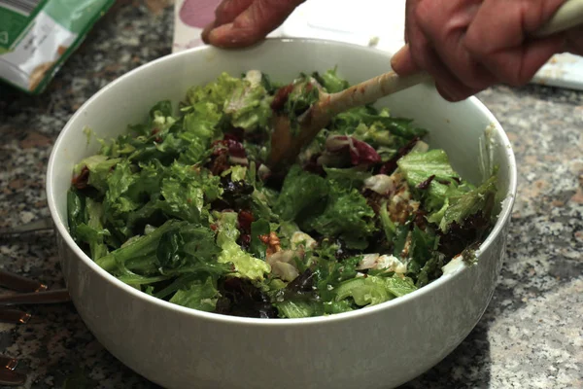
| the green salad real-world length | 24.1 cm |
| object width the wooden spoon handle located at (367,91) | 1.3 cm |
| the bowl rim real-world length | 23.2 cm |
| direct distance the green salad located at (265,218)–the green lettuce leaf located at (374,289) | 9.7 cm |
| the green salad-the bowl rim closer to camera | The bowl rim |
